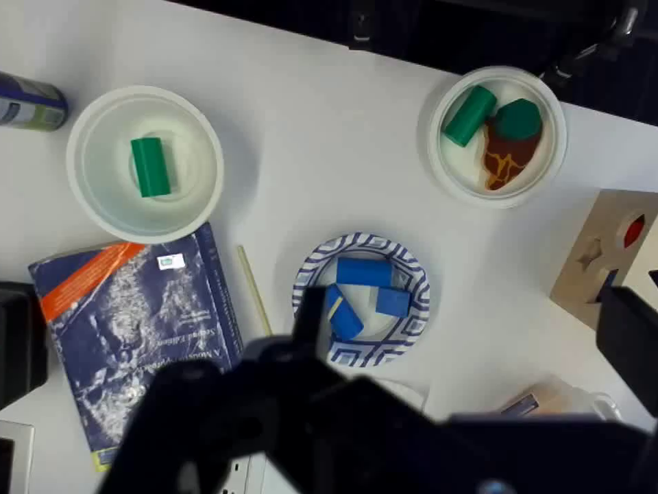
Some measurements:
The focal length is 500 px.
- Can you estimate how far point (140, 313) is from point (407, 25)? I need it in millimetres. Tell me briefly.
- approx 950mm
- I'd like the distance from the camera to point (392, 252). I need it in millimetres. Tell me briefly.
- 551mm, roughly.
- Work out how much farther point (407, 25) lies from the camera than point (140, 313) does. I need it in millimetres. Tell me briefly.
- My estimate is 640mm.
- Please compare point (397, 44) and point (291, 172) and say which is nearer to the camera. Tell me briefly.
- Point (291, 172) is in front.
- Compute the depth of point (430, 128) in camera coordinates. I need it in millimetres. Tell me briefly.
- Roughly 543mm from the viewpoint.
